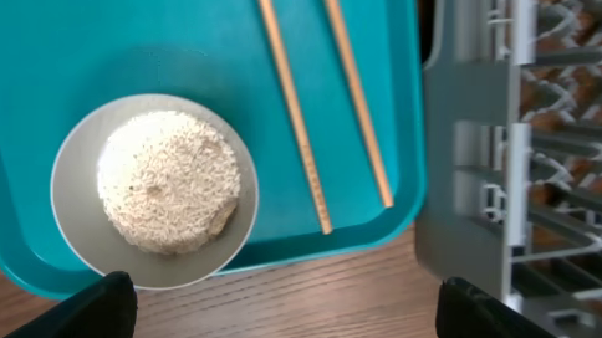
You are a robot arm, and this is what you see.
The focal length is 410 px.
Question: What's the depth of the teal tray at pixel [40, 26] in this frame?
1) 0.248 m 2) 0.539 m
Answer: 1) 0.248 m

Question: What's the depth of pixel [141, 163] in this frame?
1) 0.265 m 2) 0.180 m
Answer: 1) 0.265 m

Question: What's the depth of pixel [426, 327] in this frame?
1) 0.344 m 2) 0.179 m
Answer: 1) 0.344 m

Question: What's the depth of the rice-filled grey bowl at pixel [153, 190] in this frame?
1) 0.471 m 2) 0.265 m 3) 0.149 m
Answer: 2) 0.265 m

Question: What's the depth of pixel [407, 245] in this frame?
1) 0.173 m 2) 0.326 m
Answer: 2) 0.326 m

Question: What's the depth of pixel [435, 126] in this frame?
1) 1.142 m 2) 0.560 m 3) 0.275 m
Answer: 3) 0.275 m

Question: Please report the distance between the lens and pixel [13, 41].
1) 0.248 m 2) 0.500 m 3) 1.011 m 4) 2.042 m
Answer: 1) 0.248 m

